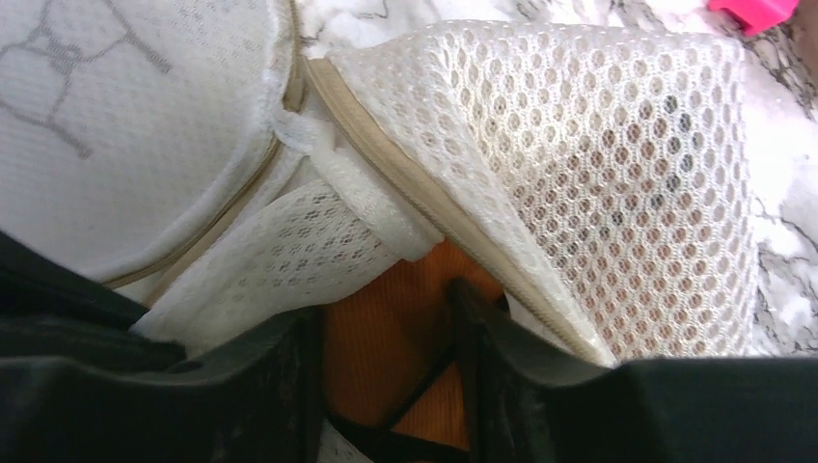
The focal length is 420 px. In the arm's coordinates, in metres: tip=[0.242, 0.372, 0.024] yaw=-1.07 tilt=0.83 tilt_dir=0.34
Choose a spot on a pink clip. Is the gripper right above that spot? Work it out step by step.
Pink clip: at (759, 19)
Going straight down, the gripper lands at: (392, 285)
Error right in the picture ≈ 0.146 m
Error up in the picture ≈ 0.100 m
Picture right, in the arm's axes = (cos(yaw), sin(yaw)) = (cos(-1.07), sin(-1.07)) = (0.480, -0.877)
Picture up, in the arm's axes = (-sin(yaw), cos(yaw)) = (0.877, 0.480)
Move = error right · picture right + error up · picture up = 0.146 · (0.480, -0.877) + 0.100 · (0.877, 0.480) = (0.158, -0.080) m
Goal = tip + move = (0.242, 0.372) + (0.158, -0.080) = (0.400, 0.292) m
Distance to move = √(0.158² + (-0.080)²) = 0.177 m
Lined up (within 0.02 m)? 0.177 ≥ 0.02, so no
